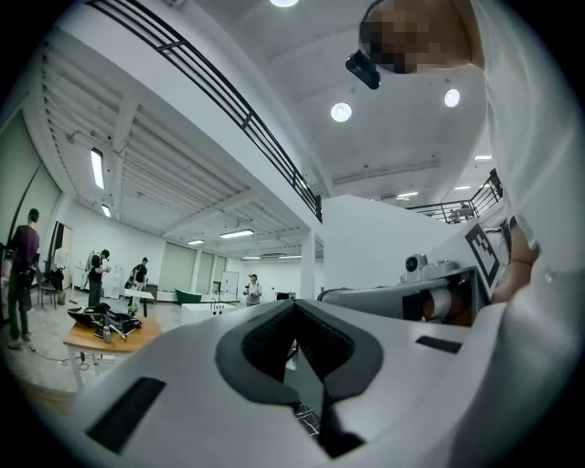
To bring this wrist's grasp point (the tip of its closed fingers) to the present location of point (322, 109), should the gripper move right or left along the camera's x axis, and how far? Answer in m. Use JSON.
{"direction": "right", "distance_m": 0.880}

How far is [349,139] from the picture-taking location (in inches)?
172.23

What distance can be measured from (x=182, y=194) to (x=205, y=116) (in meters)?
1.930

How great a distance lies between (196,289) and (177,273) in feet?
3.390

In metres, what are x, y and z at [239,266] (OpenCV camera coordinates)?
(-2.668, 1.657, 6.532)

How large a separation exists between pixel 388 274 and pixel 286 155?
146.95 inches

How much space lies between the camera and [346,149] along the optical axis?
4.825 metres

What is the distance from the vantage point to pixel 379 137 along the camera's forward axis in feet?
13.367

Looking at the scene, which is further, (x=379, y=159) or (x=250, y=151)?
(x=379, y=159)

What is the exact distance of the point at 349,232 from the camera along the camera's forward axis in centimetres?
372.0

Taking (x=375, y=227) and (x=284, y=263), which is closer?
(x=375, y=227)

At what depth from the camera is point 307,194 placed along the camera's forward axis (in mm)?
3721

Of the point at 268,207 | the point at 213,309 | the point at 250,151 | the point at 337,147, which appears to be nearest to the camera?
the point at 250,151

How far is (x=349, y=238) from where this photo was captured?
144.63 inches

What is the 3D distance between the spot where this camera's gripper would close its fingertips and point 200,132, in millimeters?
1543

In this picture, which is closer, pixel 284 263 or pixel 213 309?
pixel 213 309

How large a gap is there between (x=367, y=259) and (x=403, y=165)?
5312 millimetres

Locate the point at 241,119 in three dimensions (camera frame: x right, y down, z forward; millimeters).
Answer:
(-763, -1686, 1628)

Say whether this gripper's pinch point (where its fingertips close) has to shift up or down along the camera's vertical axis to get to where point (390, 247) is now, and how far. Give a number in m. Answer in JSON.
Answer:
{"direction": "down", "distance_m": 0.312}

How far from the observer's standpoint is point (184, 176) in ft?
5.894

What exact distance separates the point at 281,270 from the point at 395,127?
282.66 inches

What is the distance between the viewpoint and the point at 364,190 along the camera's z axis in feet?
23.503

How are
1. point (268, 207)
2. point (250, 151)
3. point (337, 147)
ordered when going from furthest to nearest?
1. point (337, 147)
2. point (268, 207)
3. point (250, 151)

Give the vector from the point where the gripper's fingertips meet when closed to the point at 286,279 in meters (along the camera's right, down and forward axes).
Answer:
(-0.306, 1.916, 5.618)

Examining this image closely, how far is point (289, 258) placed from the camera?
6014 millimetres

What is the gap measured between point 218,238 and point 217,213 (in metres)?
2.658

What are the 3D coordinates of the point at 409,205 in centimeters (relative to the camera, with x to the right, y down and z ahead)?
(760.2, -183.8, 738.2)
